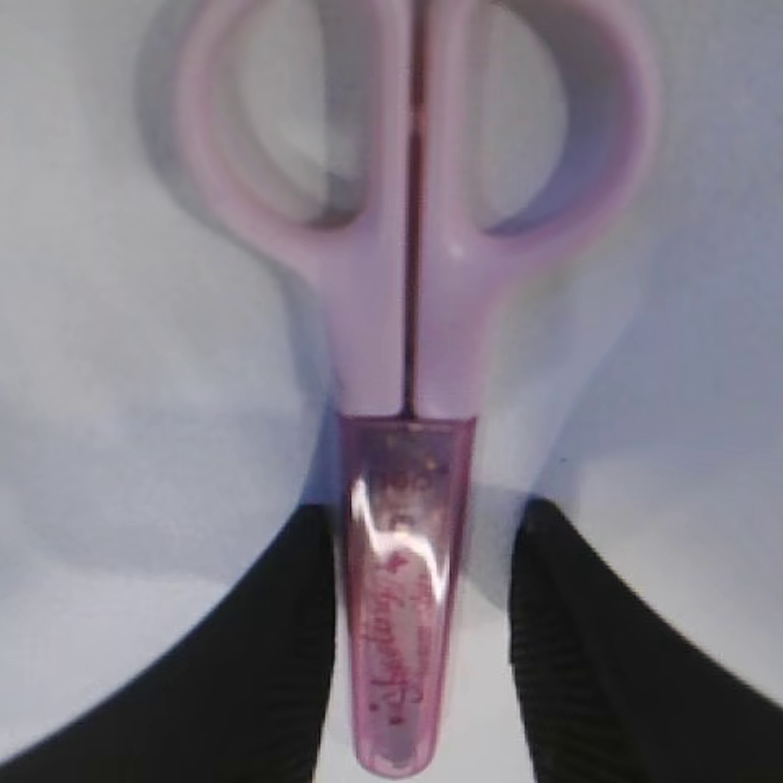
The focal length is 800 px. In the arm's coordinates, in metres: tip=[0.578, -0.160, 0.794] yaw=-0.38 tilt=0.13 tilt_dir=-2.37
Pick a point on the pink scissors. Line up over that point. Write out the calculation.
Pink scissors: pixel (411, 280)
Where the gripper would land: (418, 527)
Gap right in the image: about -0.001 m
Gap up in the image: about 0.043 m
Image right, in the arm's axes = (cos(yaw), sin(yaw)) = (cos(-0.38), sin(-0.38)) = (0.929, -0.371)
Image up, in the arm's axes = (-sin(yaw), cos(yaw)) = (0.371, 0.929)
Move = gap right * image right + gap up * image up = -0.001 * (0.929, -0.371) + 0.043 * (0.371, 0.929) = (0.015, 0.040) m
Goal = tip + move = (0.578, -0.160) + (0.015, 0.040) = (0.593, -0.120) m
Distance to move = sqrt(0.015^2 + 0.040^2) = 0.043 m
Lined up before moving (within 0.02 m)? 0.043 >= 0.02, so no
